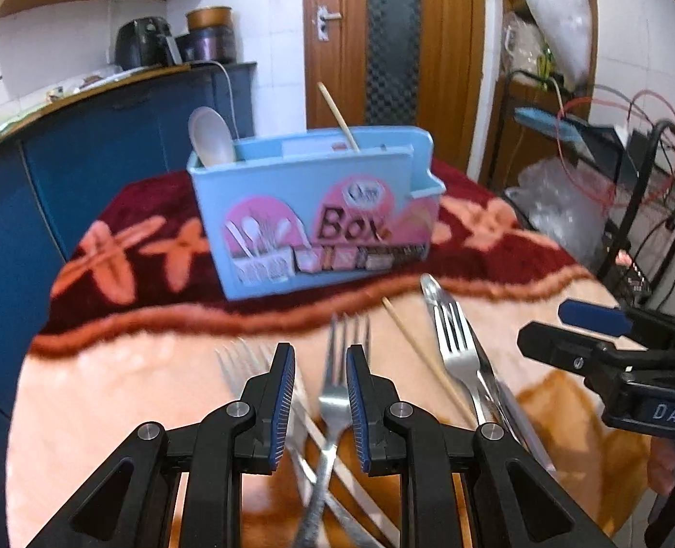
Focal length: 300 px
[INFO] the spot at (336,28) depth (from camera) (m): 1.00
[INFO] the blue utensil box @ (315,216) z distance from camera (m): 0.20
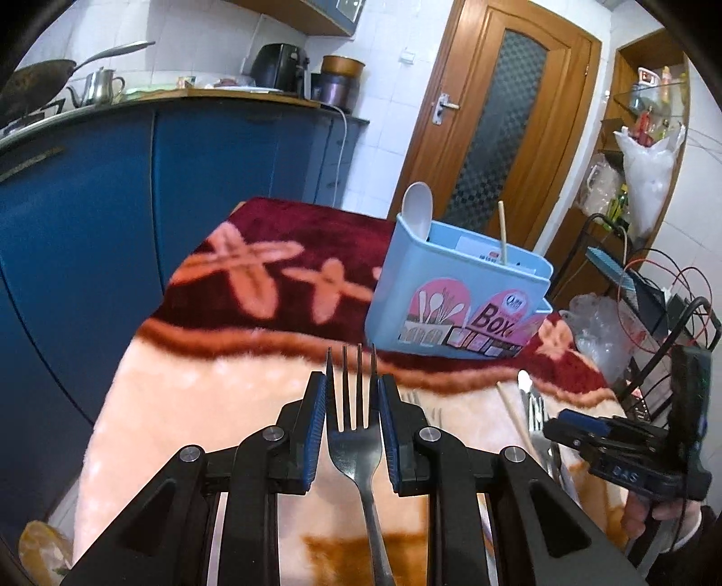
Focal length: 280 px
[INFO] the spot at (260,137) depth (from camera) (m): 0.68
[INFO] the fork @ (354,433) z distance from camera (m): 0.11
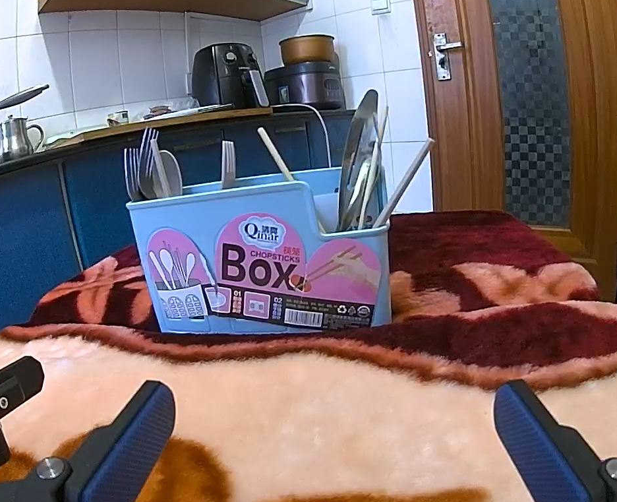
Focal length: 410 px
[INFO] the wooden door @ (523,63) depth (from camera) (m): 1.16
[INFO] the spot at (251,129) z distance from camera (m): 1.13
